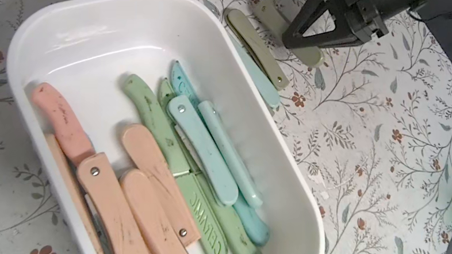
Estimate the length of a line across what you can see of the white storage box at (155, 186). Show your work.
True span ≈ 16.6 cm
Edge pixels: (69, 227), (277, 129)
Apparent span = √((277 − 69)² + (227 − 129)²) = 230 px
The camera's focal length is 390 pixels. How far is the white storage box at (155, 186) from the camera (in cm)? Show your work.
Depth = focal length × true span ÷ apparent span = 390 × 16.6 ÷ 230 = 28.1 cm
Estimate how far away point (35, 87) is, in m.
0.276
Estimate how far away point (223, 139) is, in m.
0.344
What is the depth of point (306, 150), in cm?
41.8
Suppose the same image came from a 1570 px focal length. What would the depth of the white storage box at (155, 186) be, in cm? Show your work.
Depth = focal length × true span ÷ apparent span = 1570 × 16.6 ÷ 230 = 113.3 cm
